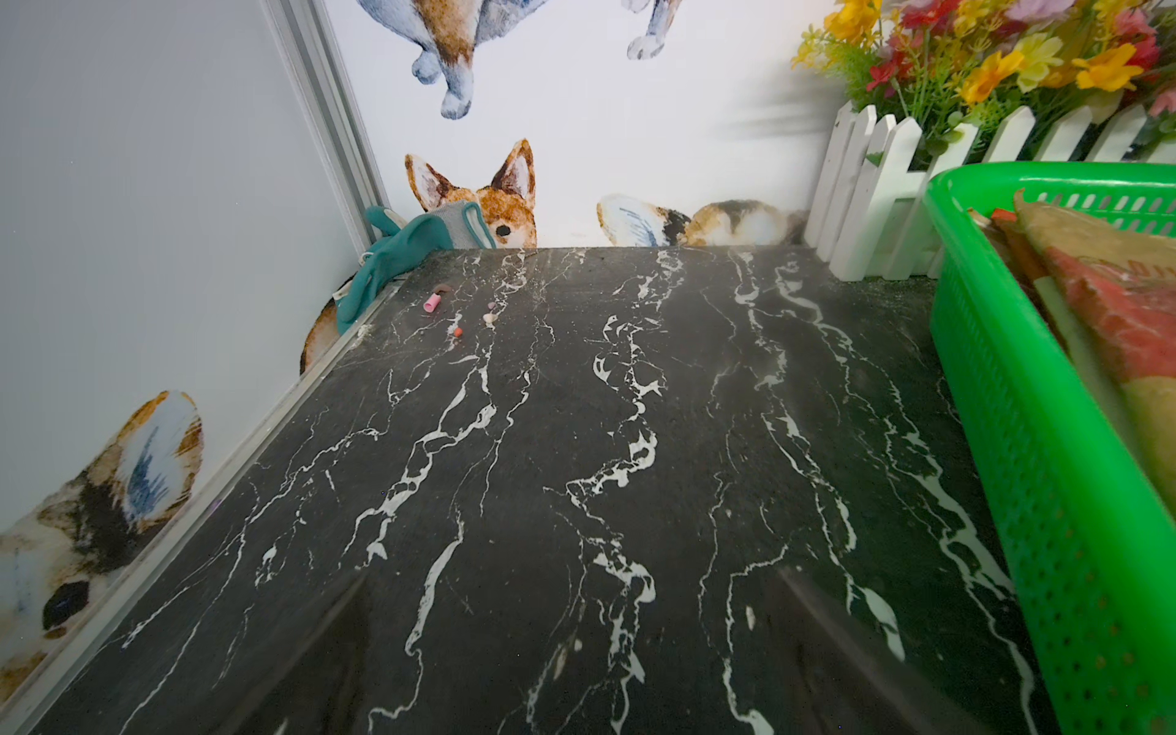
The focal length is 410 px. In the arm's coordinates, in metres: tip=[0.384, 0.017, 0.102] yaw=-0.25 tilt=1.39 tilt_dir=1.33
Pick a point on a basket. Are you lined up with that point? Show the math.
Basket: pixel (1048, 509)
Spot straight below the gripper: (591, 722)
Error right in the image ~ 0.163 m
Error up in the image ~ 0.040 m
Image right, in the arm's axes = (cos(yaw), sin(yaw)) = (cos(-0.25), sin(-0.25)) = (0.969, -0.247)
Image up, in the arm's axes = (-sin(yaw), cos(yaw)) = (0.247, 0.969)
Move = error right * image right + error up * image up = 0.163 * (0.969, -0.247) + 0.040 * (0.247, 0.969) = (0.168, -0.002) m
Target = tip + move = (0.384, 0.017) + (0.168, -0.002) = (0.552, 0.015) m
Length of the move = sqrt(0.168**2 + (-0.002)**2) = 0.168 m
Lined up (within 0.02 m)? 0.168 >= 0.02, so no
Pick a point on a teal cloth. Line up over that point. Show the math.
Teal cloth: pixel (393, 252)
Spot straight below the gripper: (591, 722)
Error right in the image ~ -0.202 m
Error up in the image ~ 0.374 m
Image right, in the arm's axes = (cos(yaw), sin(yaw)) = (cos(-0.25), sin(-0.25)) = (0.969, -0.247)
Image up, in the arm's axes = (-sin(yaw), cos(yaw)) = (0.247, 0.969)
Move = error right * image right + error up * image up = -0.202 * (0.969, -0.247) + 0.374 * (0.247, 0.969) = (-0.103, 0.412) m
Target = tip + move = (0.384, 0.017) + (-0.103, 0.412) = (0.281, 0.429) m
Length of the move = sqrt((-0.103)**2 + 0.412**2) = 0.425 m
Lined up before moving (within 0.02 m)? 0.425 >= 0.02, so no
